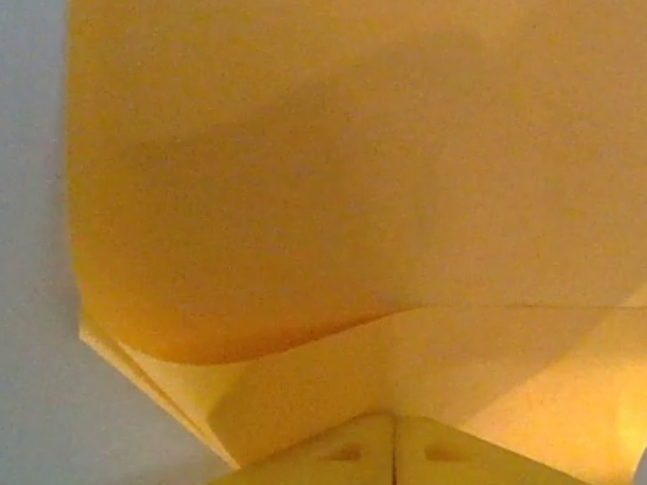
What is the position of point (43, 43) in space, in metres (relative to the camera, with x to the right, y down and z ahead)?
(-0.025, -0.018, 0.062)

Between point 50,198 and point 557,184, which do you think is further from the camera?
point 557,184

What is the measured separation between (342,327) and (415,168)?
0.84 inches

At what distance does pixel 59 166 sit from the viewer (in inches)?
2.59

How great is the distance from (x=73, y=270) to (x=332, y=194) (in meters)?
0.029

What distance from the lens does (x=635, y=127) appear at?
103 mm

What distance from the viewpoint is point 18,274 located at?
6.7cm

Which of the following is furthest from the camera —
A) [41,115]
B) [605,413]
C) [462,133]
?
[605,413]

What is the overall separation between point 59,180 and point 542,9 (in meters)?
0.062

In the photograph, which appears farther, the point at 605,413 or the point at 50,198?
the point at 605,413

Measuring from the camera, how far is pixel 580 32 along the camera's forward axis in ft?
0.301

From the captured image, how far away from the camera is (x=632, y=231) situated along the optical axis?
10.9 cm

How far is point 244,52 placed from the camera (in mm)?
71

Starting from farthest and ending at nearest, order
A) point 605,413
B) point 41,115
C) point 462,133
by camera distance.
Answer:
1. point 605,413
2. point 462,133
3. point 41,115

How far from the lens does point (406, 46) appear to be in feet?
0.260

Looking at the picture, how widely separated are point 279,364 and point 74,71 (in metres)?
0.039

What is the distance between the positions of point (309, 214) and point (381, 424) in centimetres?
2.8

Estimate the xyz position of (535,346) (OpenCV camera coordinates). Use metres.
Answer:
(0.032, 0.016, 0.105)

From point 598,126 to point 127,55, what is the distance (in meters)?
0.067

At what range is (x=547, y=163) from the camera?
0.095 m

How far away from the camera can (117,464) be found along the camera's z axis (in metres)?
0.078

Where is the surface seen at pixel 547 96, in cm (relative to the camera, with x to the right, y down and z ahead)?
(3.0, -2.0, 9.2)
